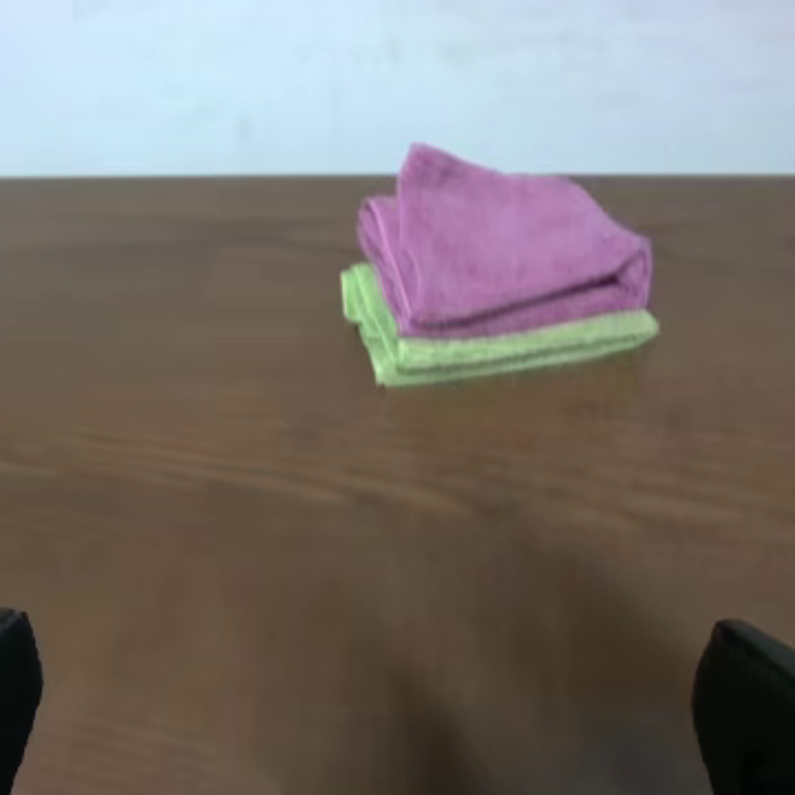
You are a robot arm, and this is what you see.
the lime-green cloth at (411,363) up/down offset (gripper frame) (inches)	down: 3
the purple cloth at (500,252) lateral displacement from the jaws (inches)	right: 3
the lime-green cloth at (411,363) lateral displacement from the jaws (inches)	right: 1
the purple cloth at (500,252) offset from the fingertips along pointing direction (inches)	12
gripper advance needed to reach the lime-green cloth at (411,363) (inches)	11
